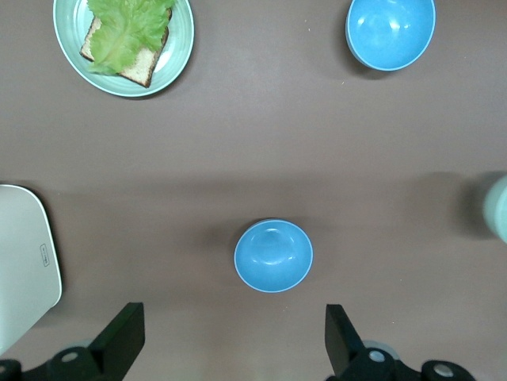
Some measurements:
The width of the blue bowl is 137 mm.
